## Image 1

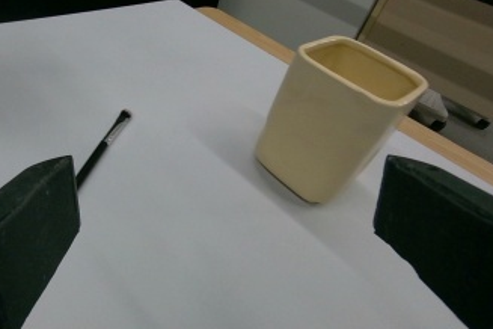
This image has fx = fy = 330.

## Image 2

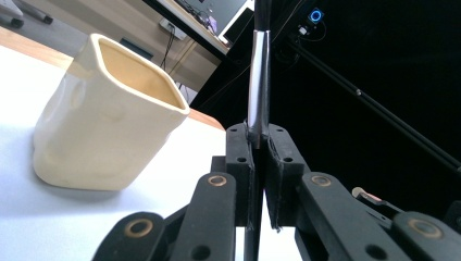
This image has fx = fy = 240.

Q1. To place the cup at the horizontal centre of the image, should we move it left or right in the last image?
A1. right

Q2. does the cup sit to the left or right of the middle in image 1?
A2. right

